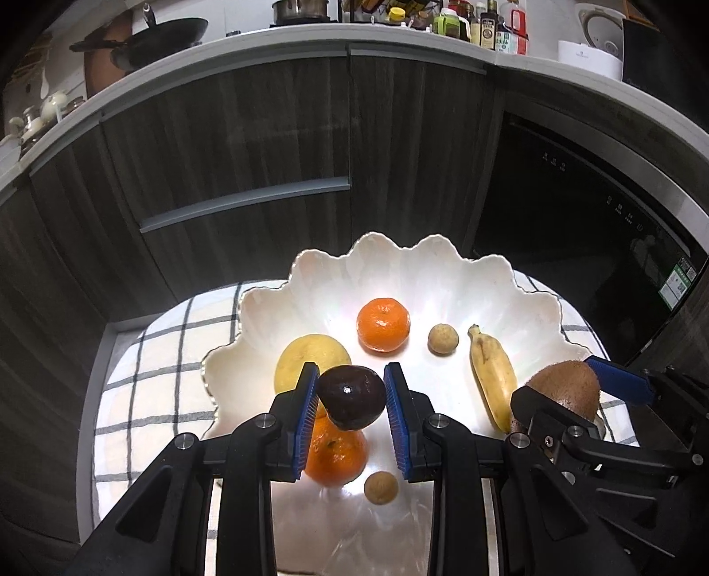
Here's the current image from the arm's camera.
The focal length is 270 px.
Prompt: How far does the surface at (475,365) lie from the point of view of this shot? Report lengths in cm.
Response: Approximately 20.9 cm.

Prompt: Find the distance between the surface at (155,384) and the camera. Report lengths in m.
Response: About 0.215 m.

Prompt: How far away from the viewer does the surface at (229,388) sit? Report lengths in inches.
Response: Around 6.5 in.

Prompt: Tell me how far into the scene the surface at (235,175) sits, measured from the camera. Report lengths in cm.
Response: Maybe 55.8 cm.

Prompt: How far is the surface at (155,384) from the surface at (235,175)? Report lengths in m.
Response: Somewhere around 0.519 m.

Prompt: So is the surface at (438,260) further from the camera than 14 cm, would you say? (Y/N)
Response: Y

